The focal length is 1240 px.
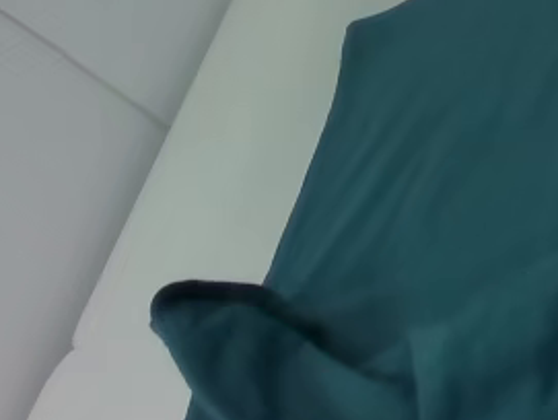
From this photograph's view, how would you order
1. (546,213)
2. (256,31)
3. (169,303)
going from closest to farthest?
(546,213) → (169,303) → (256,31)

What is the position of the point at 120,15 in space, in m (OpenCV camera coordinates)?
(-0.140, -0.172, 1.102)

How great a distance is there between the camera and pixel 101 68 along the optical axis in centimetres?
107.9

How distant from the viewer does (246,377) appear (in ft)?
1.88

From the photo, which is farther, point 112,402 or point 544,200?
point 112,402

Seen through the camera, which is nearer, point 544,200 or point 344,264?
point 544,200

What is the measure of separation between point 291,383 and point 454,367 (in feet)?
0.34

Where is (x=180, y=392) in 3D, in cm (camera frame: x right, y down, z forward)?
(-5.7, 10.6, 74.6)

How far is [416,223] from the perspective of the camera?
1.998 ft

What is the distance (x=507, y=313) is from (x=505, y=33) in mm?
204

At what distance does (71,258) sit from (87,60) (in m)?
0.17

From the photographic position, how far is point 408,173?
2.125ft

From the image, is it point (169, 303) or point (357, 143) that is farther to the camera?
point (357, 143)

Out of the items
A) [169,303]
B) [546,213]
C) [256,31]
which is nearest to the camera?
[546,213]

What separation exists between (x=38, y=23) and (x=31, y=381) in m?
0.30

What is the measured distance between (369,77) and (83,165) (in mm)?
361

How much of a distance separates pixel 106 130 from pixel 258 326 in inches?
19.81

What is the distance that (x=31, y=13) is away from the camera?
41.66 inches

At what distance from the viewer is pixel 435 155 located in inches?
24.91

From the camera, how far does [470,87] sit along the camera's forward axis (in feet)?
2.12

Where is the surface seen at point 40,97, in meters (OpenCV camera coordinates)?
(-0.198, -0.094, 1.043)

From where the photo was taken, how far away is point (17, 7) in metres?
1.05

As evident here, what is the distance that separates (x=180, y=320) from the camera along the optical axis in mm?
603
